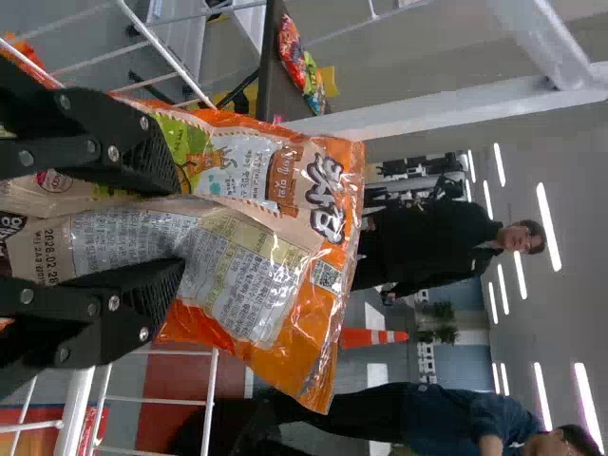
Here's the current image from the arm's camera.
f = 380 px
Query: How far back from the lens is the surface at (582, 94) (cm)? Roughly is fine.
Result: 19 cm
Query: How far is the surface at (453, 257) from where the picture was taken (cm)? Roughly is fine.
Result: 182 cm
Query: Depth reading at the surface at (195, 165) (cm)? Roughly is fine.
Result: 17 cm
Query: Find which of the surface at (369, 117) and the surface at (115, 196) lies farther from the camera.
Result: The surface at (369, 117)
